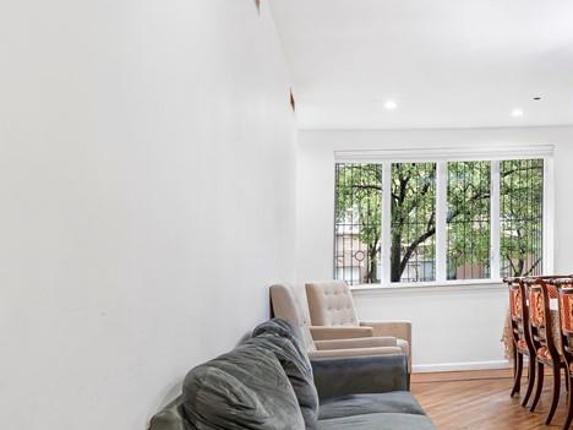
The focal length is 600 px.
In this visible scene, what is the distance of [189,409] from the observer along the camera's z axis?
1587 millimetres

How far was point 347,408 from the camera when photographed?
8.48 feet

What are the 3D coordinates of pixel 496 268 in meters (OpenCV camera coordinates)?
(2.41, 0.62, 6.54)

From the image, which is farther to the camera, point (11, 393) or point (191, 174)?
point (191, 174)

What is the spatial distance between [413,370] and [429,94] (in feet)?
9.66

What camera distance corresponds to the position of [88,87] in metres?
1.23

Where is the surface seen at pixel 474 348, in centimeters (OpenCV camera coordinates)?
(212, 151, 645)

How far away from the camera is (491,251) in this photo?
21.6ft

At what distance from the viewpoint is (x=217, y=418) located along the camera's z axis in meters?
1.56

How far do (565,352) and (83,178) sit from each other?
3.24m

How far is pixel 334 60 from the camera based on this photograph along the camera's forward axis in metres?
4.77

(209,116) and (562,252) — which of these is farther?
(562,252)

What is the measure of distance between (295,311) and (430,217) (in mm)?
3675

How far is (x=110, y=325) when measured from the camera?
1.34 m

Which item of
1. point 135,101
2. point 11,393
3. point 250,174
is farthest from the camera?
point 250,174

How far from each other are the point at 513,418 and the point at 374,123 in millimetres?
3663

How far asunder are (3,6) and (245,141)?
196 cm

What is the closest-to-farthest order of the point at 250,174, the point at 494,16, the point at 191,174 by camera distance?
1. the point at 191,174
2. the point at 250,174
3. the point at 494,16

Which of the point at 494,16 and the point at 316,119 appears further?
the point at 316,119

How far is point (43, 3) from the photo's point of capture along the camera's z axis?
3.47ft

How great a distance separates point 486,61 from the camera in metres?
4.58

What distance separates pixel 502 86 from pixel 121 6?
4.44 metres

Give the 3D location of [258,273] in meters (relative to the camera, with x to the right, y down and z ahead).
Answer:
(-0.12, 0.32, 3.40)
